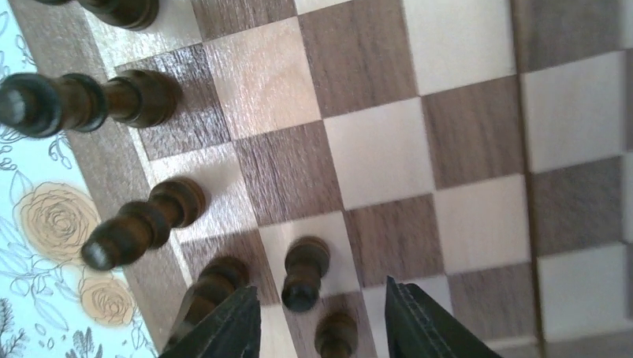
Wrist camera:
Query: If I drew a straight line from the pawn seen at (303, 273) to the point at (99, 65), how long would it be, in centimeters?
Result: 9.1 cm
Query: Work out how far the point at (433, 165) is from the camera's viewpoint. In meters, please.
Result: 0.106 m
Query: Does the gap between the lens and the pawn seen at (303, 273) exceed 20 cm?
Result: no
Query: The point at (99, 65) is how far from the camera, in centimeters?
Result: 10.7 cm
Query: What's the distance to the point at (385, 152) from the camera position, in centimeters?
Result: 10.6 cm
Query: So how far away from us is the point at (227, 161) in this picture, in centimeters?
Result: 11.1 cm
